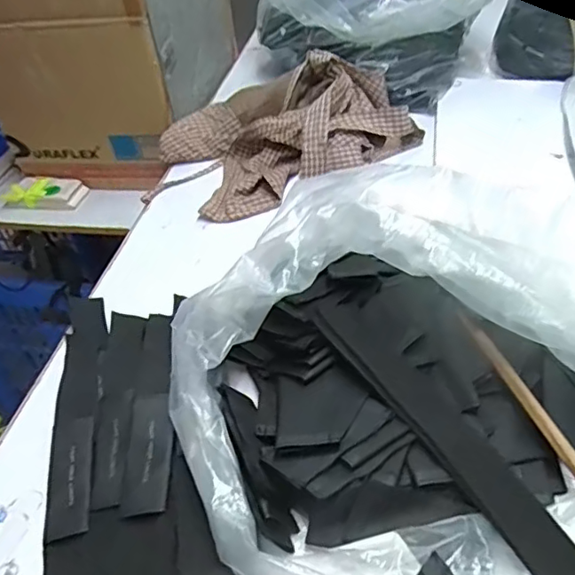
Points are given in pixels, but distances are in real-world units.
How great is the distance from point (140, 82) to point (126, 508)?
2.012 ft

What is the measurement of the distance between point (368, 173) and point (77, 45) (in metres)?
0.494

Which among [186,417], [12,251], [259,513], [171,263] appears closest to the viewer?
[259,513]

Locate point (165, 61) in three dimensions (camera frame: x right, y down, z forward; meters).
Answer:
(-0.176, -0.327, 0.826)

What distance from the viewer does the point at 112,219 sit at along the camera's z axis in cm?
94.1

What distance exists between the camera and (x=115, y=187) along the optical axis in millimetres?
947

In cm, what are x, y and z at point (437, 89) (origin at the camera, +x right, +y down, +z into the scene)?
(24.0, -31.8, 91.6)

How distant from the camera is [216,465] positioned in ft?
1.398

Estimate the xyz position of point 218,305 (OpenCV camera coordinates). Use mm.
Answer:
(-59, 15, 487)

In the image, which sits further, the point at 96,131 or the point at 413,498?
the point at 96,131

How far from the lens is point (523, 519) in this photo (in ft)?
1.353

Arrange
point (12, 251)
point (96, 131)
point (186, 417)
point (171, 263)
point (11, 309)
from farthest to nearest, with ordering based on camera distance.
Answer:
point (12, 251), point (11, 309), point (96, 131), point (171, 263), point (186, 417)

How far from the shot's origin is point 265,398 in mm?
503

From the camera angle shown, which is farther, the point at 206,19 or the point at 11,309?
the point at 11,309

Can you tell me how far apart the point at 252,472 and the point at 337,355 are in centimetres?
13.9

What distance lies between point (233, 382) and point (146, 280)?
20.8cm

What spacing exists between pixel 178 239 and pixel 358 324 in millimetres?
296

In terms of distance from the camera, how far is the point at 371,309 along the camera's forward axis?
54.5 centimetres

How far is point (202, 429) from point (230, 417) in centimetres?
2.5

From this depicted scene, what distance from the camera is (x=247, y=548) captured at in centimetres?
38.0

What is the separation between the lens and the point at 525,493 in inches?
16.75

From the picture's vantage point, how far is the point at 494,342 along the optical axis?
500 mm

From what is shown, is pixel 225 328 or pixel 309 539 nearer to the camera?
pixel 309 539
